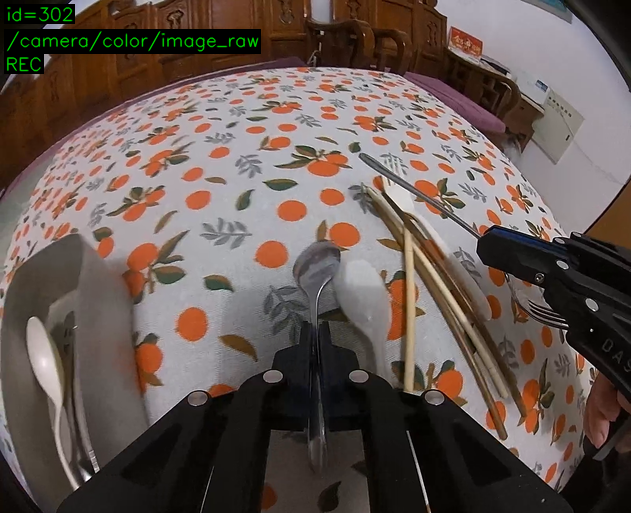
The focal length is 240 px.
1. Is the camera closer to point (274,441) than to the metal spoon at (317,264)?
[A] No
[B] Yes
B
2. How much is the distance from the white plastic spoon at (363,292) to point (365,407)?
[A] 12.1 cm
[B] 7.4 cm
B
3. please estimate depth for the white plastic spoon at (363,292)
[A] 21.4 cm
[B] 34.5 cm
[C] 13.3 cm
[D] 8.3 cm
C
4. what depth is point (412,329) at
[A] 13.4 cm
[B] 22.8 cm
A
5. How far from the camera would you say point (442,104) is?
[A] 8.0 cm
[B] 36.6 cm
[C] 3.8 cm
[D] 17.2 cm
B
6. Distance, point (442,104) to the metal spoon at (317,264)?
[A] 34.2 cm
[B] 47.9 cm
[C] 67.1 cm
B
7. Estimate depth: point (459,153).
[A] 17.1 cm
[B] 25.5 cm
B
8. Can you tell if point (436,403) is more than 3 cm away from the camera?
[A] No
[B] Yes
B
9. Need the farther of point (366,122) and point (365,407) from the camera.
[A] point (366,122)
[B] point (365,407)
A
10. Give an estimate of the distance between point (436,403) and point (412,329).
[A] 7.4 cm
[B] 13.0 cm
A
